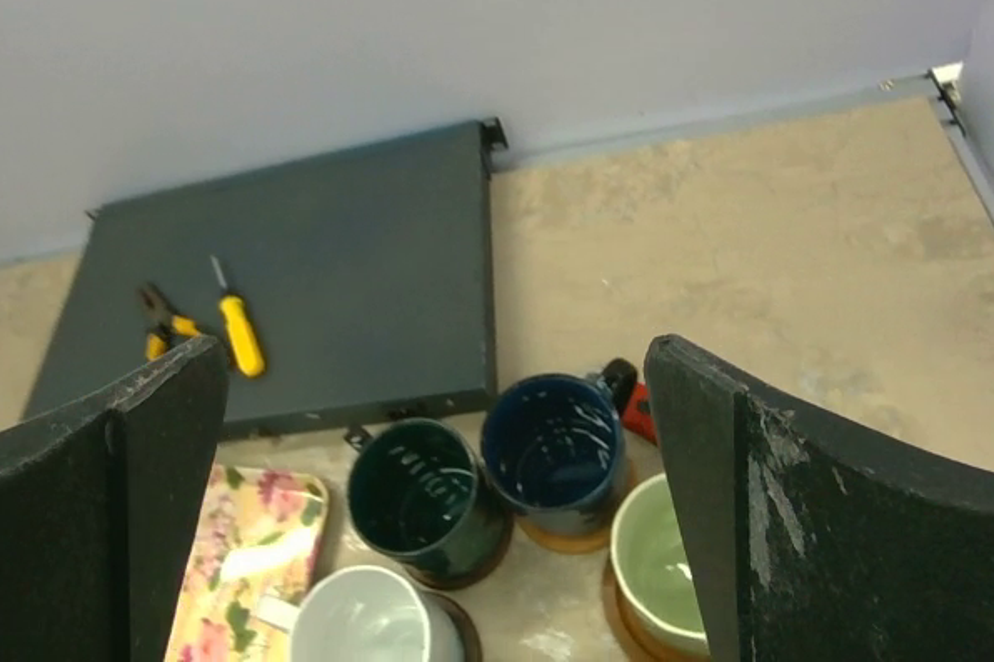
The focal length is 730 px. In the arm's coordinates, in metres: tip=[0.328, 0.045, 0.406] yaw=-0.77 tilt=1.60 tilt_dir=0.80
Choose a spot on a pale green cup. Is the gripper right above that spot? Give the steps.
Pale green cup: at (649, 552)
Where the gripper would land: below the picture
Gap right in the picture ≈ 0.017 m
Gap up in the picture ≈ 0.072 m
Picture right, in the arm's axes = (cos(yaw), sin(yaw)) = (cos(-0.77), sin(-0.77)) = (0.718, -0.696)
Picture up, in the arm's axes = (-sin(yaw), cos(yaw)) = (0.696, 0.718)
Move = gap right × picture right + gap up × picture up = 0.017 × (0.718, -0.696) + 0.072 × (0.696, 0.718) = (0.062, 0.040) m
Goal = tip + move = (0.328, 0.045) + (0.062, 0.040) = (0.390, 0.085) m
Distance to move = √(0.062² + 0.040²) = 0.074 m
Lined up (within 0.02 m)? 0.074 ≥ 0.02, so no
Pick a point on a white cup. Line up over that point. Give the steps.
White cup: at (364, 619)
Where the gripper would land: below the picture
Gap right in the picture ≈ -0.170 m
Gap up in the picture ≈ 0.046 m
Picture right, in the arm's axes = (cos(yaw), sin(yaw)) = (cos(-0.77), sin(-0.77)) = (0.718, -0.696)
Picture up, in the arm's axes = (-sin(yaw), cos(yaw)) = (0.696, 0.718)
Move = gap right × picture right + gap up × picture up = -0.170 × (0.718, -0.696) + 0.046 × (0.696, 0.718) = (-0.090, 0.151) m
Goal = tip + move = (0.328, 0.045) + (-0.090, 0.151) = (0.238, 0.196) m
Distance to move = √((-0.090)² + 0.151²) = 0.176 m
Lined up to begin with (within 0.02 m)? 0.176 ≥ 0.02, so no
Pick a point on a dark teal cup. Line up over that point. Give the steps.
Dark teal cup: at (427, 512)
Where the gripper would land: below the picture
Gap right in the picture ≈ -0.135 m
Gap up in the picture ≈ 0.121 m
Picture right, in the arm's axes = (cos(yaw), sin(yaw)) = (cos(-0.77), sin(-0.77)) = (0.718, -0.696)
Picture up, in the arm's axes = (-sin(yaw), cos(yaw)) = (0.696, 0.718)
Move = gap right × picture right + gap up × picture up = -0.135 × (0.718, -0.696) + 0.121 × (0.696, 0.718) = (-0.013, 0.181) m
Goal = tip + move = (0.328, 0.045) + (-0.013, 0.181) = (0.315, 0.226) m
Distance to move = √((-0.013)² + 0.181²) = 0.181 m
Lined up to begin with (within 0.02 m)? 0.181 ≥ 0.02, so no
